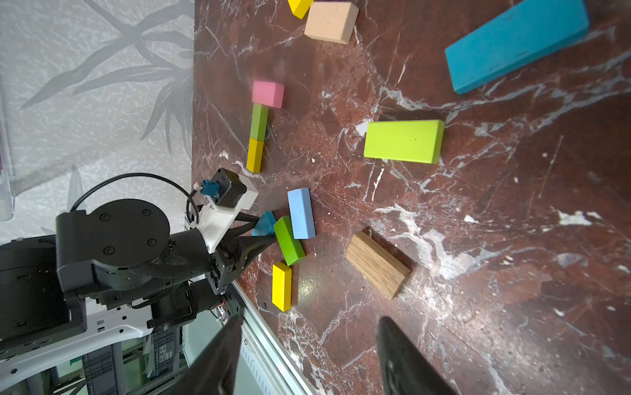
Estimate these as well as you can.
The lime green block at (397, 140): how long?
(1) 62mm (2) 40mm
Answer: 1
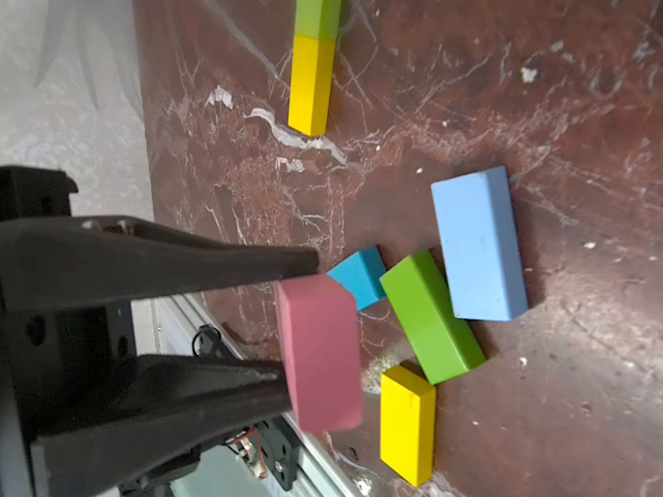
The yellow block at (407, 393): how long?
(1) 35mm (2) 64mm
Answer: 2
